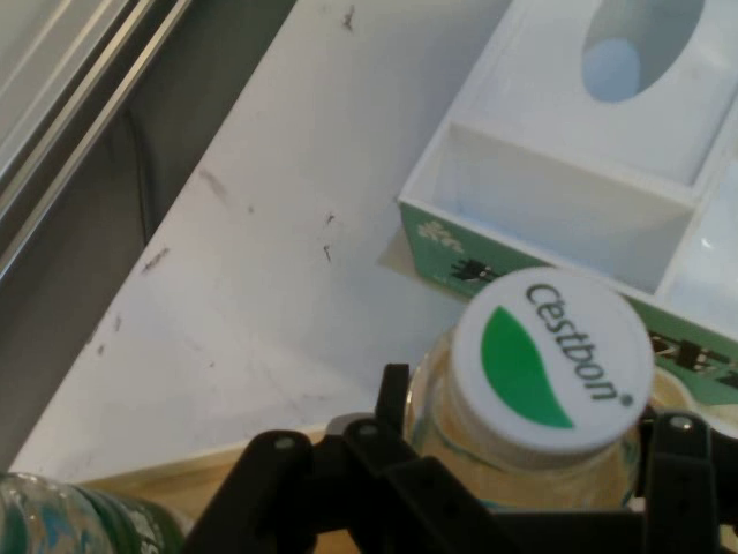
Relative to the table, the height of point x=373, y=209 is 0 mm.
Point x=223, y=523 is 226 mm above the table.
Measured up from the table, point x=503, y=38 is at 81 mm.
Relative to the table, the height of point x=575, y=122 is 81 mm.
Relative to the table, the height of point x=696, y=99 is 82 mm.
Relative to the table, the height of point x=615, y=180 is 83 mm.
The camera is 334 mm above the table.
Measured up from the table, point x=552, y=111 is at 81 mm.
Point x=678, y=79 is 81 mm above the table.
